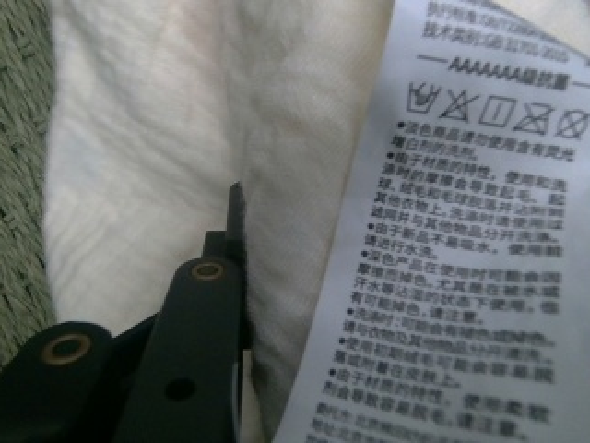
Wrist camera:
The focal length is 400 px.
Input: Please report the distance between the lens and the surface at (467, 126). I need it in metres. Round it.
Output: 0.08
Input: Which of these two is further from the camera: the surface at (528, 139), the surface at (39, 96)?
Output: surface at (39, 96)
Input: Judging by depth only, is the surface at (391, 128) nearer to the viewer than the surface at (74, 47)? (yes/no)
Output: yes
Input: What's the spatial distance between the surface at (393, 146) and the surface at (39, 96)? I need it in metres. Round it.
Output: 0.12
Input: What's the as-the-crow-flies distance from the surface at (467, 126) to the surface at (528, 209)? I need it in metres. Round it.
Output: 0.02
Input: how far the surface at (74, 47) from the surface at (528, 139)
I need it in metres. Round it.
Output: 0.13
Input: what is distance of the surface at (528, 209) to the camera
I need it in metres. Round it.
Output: 0.07
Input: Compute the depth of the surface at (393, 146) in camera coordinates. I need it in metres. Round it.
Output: 0.08
